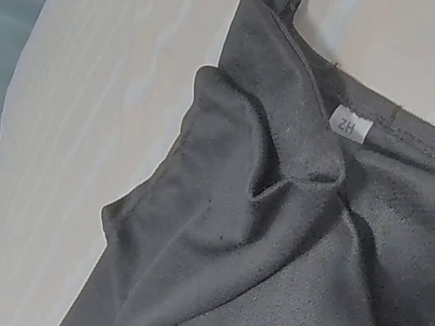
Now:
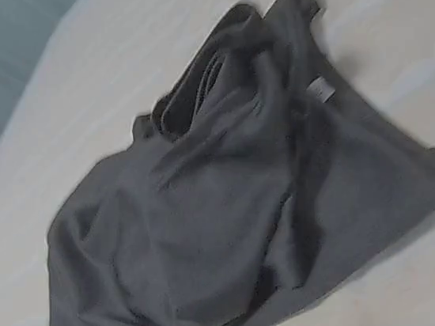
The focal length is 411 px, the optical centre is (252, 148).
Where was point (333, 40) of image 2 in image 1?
[335, 36]
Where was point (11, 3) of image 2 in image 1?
out of view
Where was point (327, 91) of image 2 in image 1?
[364, 123]
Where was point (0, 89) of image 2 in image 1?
out of view
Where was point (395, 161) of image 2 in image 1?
out of view
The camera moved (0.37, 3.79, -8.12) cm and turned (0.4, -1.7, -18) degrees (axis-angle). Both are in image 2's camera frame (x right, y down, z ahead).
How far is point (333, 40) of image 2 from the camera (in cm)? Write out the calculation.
Match in image 1: (335, 36)
Lens distortion: small
With the camera's turn undone = (335, 36) rotated by (-0.4, 1.7, 18) degrees = (378, 71)
Parallax in x = 378 - 333 = 45 px
Pixels from centre = 378 - 252 = 126 px
Depth = (focal length * move right - pixels from centre * move ahead) / parallax = (411 * 0.37 - 126 * (-8.12)) / 45 = (152.07 - (-1023.12)) / 45 = 1175.19 / 45 = 26.1 cm
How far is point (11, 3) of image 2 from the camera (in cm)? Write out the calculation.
Match in image 1: out of view, so can't triangulate
Estimated depth ~ 173.0 cm
